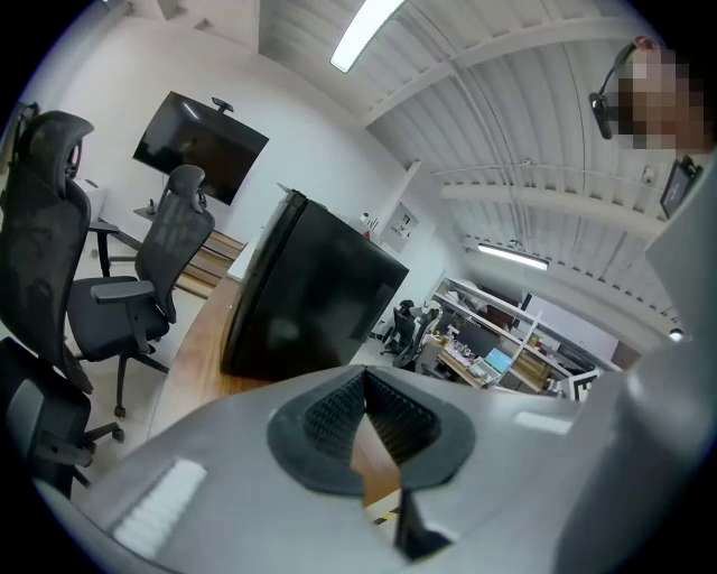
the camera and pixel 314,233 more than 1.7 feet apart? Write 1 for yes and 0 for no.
0
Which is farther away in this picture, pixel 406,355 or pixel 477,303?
Pixel 477,303
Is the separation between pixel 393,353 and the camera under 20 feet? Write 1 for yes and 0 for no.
1
